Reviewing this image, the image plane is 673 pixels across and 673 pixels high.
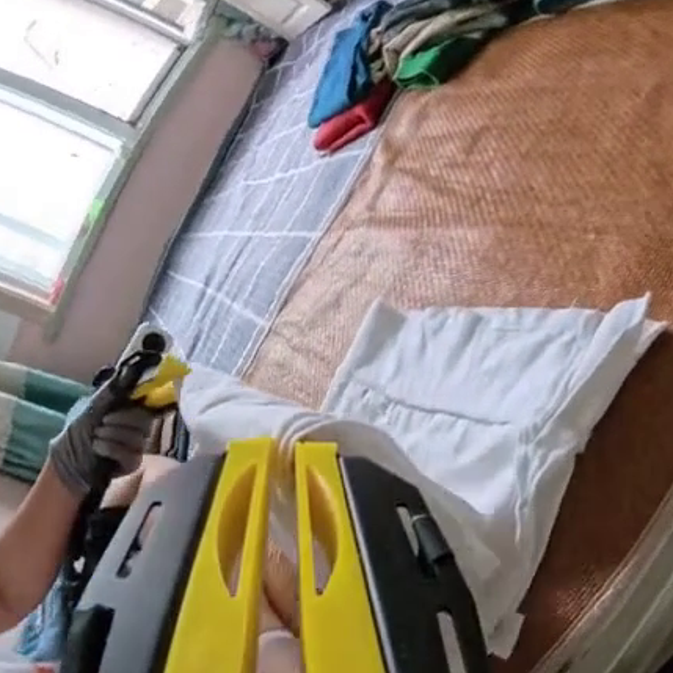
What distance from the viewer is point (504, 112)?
53.9 centimetres

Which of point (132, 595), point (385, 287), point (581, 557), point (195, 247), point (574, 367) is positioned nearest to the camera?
point (132, 595)

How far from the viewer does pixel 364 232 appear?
671 millimetres

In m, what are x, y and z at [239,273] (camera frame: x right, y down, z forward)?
(-0.232, -0.158, 1.066)

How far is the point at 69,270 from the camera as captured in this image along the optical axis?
1.849 metres

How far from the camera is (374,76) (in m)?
0.854

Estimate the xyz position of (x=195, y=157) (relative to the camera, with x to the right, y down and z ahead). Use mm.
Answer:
(-661, -901, 2057)

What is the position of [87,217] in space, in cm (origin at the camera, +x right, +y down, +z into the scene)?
(-121.0, -65.3, 199.0)

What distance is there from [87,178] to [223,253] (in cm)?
139.2

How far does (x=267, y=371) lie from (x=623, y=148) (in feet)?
1.861

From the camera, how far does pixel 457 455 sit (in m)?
0.335

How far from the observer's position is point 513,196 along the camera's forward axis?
45.1 cm

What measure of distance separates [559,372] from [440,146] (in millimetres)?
438

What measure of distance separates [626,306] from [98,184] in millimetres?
2434

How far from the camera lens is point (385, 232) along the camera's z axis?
24.48 inches

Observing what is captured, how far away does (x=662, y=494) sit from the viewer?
0.212 m

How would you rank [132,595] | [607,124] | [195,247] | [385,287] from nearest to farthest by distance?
1. [132,595]
2. [607,124]
3. [385,287]
4. [195,247]

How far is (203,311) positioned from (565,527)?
1.085 m

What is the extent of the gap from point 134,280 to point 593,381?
2074 millimetres

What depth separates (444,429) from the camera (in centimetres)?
36.0

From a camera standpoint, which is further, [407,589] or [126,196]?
[126,196]

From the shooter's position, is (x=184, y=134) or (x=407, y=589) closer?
(x=407, y=589)

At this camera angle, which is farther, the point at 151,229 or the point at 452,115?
the point at 151,229
